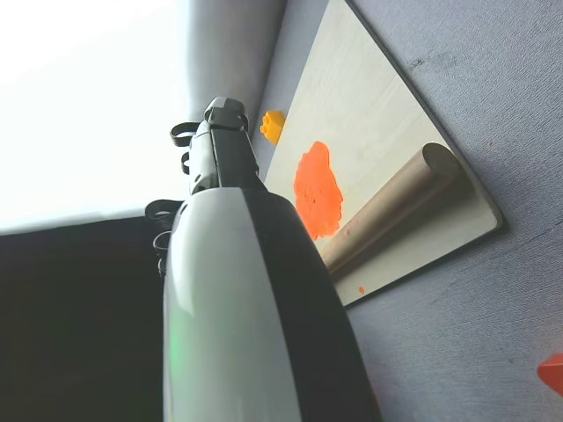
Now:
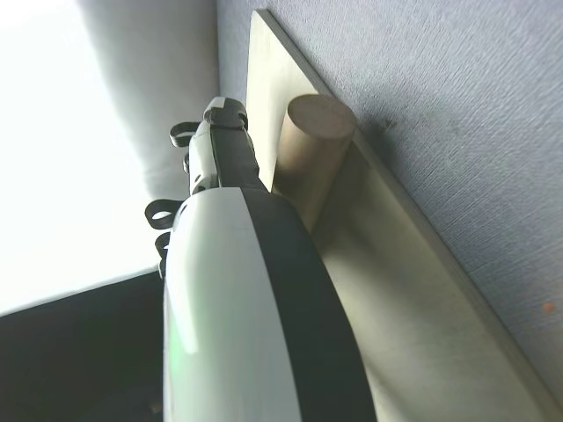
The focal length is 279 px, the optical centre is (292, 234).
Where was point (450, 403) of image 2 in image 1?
[434, 227]
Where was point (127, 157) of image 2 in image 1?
[183, 94]
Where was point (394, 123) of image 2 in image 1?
[421, 61]
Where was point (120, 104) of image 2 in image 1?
[195, 46]
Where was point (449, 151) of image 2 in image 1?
[450, 73]
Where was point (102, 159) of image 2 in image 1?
[163, 92]
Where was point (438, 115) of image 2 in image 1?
[446, 54]
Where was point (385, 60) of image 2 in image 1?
[422, 26]
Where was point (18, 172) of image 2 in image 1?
[92, 88]
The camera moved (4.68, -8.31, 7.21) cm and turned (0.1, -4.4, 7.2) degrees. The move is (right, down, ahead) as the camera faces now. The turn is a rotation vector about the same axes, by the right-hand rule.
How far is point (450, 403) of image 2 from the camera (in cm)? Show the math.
Match in image 1: (434, 227)
Lens distortion: too large to triangulate
Depth ≈ 10.5 cm
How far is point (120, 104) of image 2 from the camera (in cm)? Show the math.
Match in image 1: (195, 46)
Lens distortion: small
Without the rotation = (195, 46) rotated by (-0.1, 4.4, -7.2) degrees = (197, 64)
Shift in x = 197 − 120 = 77 px
Pixels from centre = 197 − 292 = -95 px
Depth = (focal length × move right − pixels from centre × move ahead) ÷ shift = (279 × 4.68 − (-95) × 7.21) ÷ 77 = (1305.72 − (-684.95)) ÷ 77 = 1990.67 ÷ 77 = 25.9 cm
